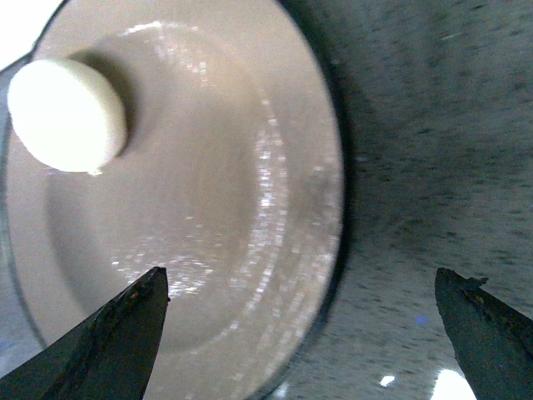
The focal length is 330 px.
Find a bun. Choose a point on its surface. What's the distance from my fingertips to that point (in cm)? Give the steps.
Where the fingertips would meet: pixel (292, 278), depth ≈ 10.0 cm
Bun: pixel (67, 115), depth ≈ 17.3 cm
Ahead = object depth − fingertip depth = 17.3 − 10.0 = 7.3 cm
Right of the fingertips ≈ -11.2 cm
Down from the fingertips ≈ -6.9 cm
Straight-line distance = √(ahead² + right² + down²) = √(7.3² + (-11.2)² + (-6.9)²) = 15.0 cm
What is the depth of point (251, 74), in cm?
14.7
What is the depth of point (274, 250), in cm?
14.8
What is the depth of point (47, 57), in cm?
19.7
